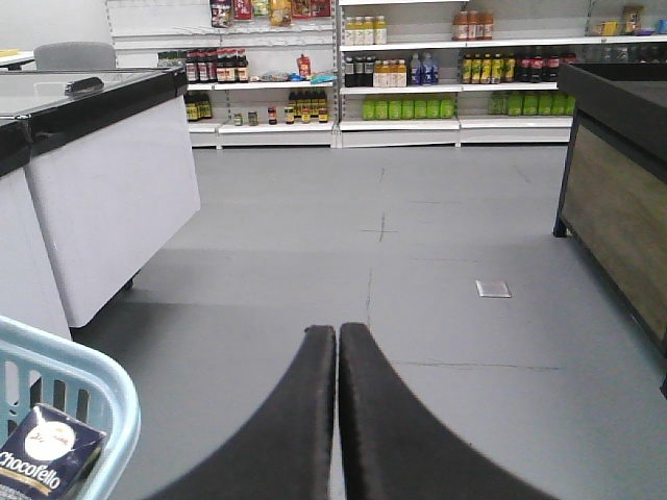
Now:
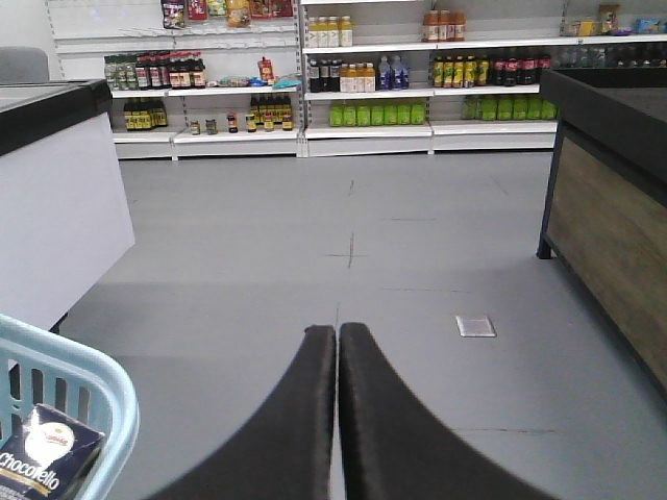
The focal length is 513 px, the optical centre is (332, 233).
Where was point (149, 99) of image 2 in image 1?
[197, 92]
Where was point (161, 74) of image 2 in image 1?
[208, 69]
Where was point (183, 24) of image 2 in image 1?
[230, 23]
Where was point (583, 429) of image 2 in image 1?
[582, 368]
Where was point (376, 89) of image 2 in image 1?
[407, 84]
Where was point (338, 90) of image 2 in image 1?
[371, 85]
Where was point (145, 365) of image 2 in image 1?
[207, 311]
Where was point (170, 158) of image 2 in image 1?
[214, 147]
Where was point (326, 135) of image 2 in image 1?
[359, 128]
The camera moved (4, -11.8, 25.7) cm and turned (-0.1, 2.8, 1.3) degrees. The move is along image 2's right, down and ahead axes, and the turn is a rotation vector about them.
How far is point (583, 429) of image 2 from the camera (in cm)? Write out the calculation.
Match in image 1: (582, 368)
Lens distortion: small
With the camera's turn undone = (582, 368) rotated by (0.1, -2.8, -1.3) degrees = (554, 359)
Parallax in y = 359 − 429 = -70 px
Pixels from centre = 359 − 233 = 126 px
Depth = (focal length × move down − pixels from centre × move ahead) ÷ parallax = (513 × (-11.8) − 126 × 25.7) ÷ (-70) = (-6053.4 − 3238.2) ÷ (-70) = -9291.6 ÷ (-70) = 132.7 cm
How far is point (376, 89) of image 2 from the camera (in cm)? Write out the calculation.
Match in image 1: (407, 84)
Lens distortion: small
With the camera's turn undone = (407, 84) rotated by (0.1, -2.8, -1.3) degrees = (378, 83)
Parallax in y = 83 − 89 = -6 px, too small to triangulate
Depth ≈ 363.1 cm
